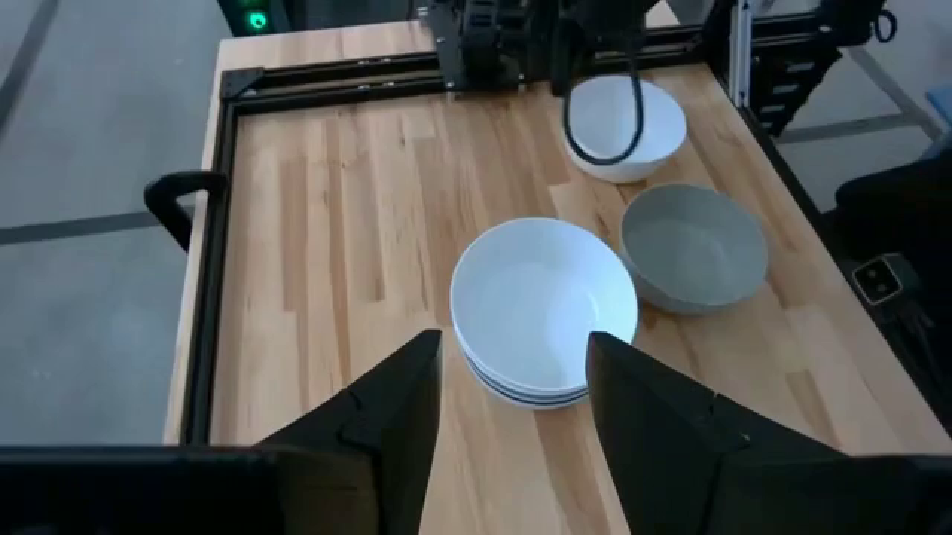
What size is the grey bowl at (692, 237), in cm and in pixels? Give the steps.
True size ≈ 15.2 cm
Edges: (622, 249), (766, 249)
Size in pixels = 766 - 622 = 144 px
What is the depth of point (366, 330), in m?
0.532
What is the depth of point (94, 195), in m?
1.740
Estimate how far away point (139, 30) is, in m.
2.255
